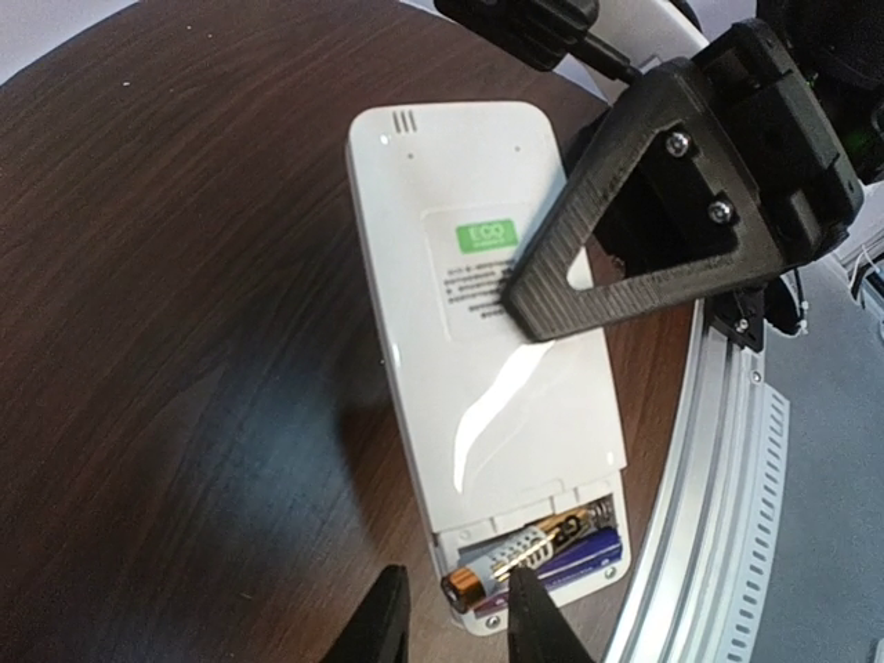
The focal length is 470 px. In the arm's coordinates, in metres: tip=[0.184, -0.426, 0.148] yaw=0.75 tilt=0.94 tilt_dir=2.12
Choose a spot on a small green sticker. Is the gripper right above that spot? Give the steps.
Small green sticker: pixel (489, 235)
Going straight down, the gripper lands at: (450, 585)
Error right in the image ≈ -0.001 m
Error up in the image ≈ 0.074 m
Image right, in the arm's axes = (cos(yaw), sin(yaw)) = (cos(0.75), sin(0.75)) = (0.732, 0.682)
Image up, in the arm's axes = (-sin(yaw), cos(yaw)) = (-0.682, 0.732)
Move = error right × image right + error up × image up = -0.001 × (0.732, 0.682) + 0.074 × (-0.682, 0.732) = (-0.051, 0.053) m
Target = tip + move = (0.184, -0.426) + (-0.051, 0.053) = (0.133, -0.373) m
Distance to move = √((-0.051)² + 0.053²) = 0.074 m
Lined up (within 0.02 m)? 0.074 ≥ 0.02, so no
